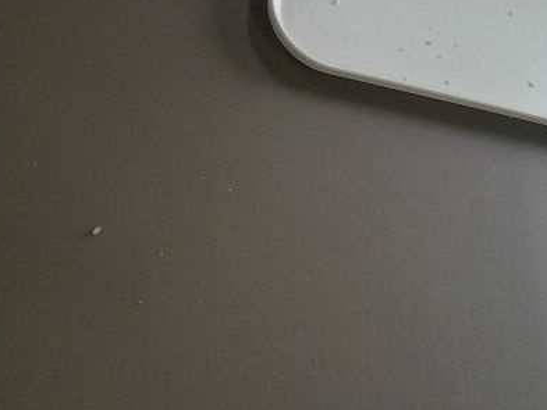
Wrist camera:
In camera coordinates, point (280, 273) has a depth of 0.30 m.
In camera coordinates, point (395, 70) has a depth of 0.34 m.
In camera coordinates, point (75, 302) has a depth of 0.27 m.
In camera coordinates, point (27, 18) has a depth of 0.29 m.
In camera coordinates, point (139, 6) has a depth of 0.31 m.
